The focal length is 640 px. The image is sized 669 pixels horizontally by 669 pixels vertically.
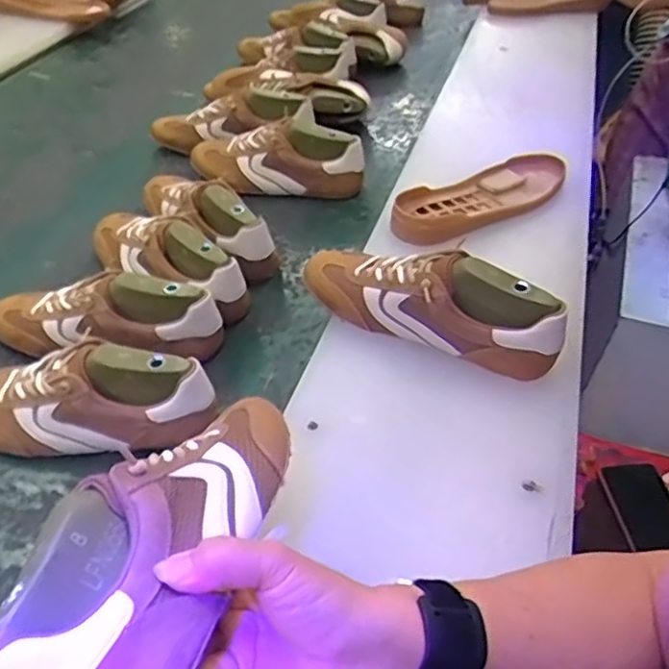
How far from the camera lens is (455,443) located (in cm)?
54.0

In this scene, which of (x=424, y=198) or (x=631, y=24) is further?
(x=631, y=24)

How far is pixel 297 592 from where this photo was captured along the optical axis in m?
0.314

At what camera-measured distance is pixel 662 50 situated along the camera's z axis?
1157 millimetres

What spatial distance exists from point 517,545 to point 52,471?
0.421 meters

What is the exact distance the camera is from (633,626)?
1.192 ft

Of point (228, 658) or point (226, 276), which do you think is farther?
point (226, 276)

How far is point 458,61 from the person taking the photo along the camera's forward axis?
1.219 m

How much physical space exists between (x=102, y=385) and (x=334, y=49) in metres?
0.918

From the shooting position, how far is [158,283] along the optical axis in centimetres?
66.0

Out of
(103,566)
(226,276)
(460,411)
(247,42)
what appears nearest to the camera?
(103,566)

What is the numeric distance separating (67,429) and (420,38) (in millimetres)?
1244

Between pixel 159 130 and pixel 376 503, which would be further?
pixel 159 130

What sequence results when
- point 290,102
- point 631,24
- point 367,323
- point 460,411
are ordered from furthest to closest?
point 631,24 → point 290,102 → point 367,323 → point 460,411

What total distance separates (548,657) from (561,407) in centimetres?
25.3

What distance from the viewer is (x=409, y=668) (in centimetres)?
32.5

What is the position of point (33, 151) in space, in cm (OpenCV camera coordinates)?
(-49.9, -30.3, 105.5)

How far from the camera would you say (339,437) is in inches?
21.51

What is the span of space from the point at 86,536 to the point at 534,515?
325 millimetres

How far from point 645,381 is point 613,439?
10.6 cm

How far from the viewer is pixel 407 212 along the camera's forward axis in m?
0.748

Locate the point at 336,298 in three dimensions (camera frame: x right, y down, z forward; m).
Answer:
(0.002, -0.035, 0.627)

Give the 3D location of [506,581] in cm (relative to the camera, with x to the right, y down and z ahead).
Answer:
(9.9, 14.2, 36.8)
